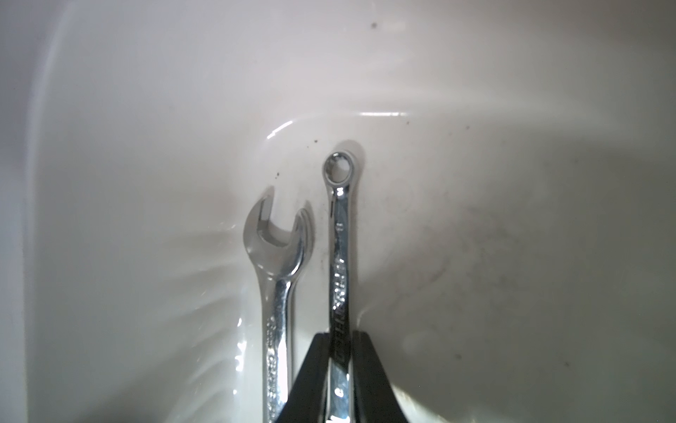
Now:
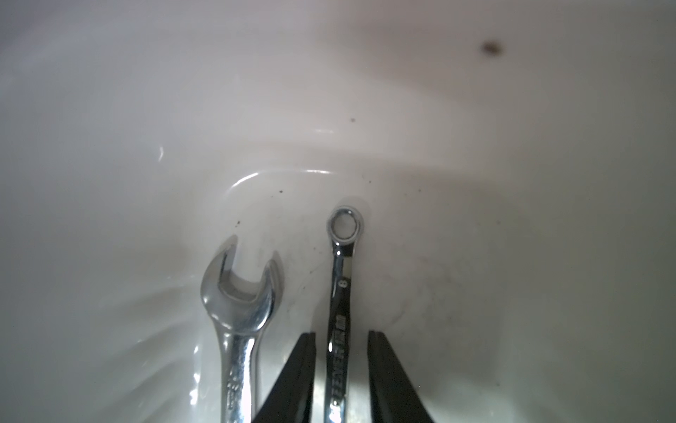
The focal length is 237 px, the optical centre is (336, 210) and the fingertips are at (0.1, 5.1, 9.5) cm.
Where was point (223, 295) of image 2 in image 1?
[261, 241]
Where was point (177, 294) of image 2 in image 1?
[223, 240]
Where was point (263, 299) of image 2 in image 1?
[295, 245]
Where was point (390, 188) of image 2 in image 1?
[431, 134]
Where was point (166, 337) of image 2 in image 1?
[215, 275]
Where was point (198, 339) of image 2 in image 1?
[243, 281]
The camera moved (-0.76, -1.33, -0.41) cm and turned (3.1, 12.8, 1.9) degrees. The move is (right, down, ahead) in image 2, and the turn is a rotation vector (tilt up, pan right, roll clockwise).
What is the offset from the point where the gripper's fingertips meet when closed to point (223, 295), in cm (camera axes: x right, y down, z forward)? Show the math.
Same point in image 1: (261, 241)
Lens distortion: small, but non-square pixels can throw off triangulation
Estimated depth ≈ 9.9 cm
Right of the camera ≈ -4.7 cm
Down from the camera ≈ 3.3 cm
Offset = (right, down, depth) − fingertips = (-4.7, 3.3, 9.9) − (0.1, 5.1, 9.5) = (-4.8, -1.8, 0.4) cm
Between the fingers? maybe
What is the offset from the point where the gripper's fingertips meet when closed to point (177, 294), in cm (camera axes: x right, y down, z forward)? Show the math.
Same point in image 1: (223, 240)
Lens distortion: small, but non-square pixels can throw off triangulation
Estimated depth ≈ 10.3 cm
Right of the camera ≈ -6.9 cm
Down from the camera ≈ 3.4 cm
Offset = (right, down, depth) − fingertips = (-6.9, 3.4, 10.3) − (0.1, 5.1, 9.5) = (-7.0, -1.7, 0.8) cm
Between the fingers? no
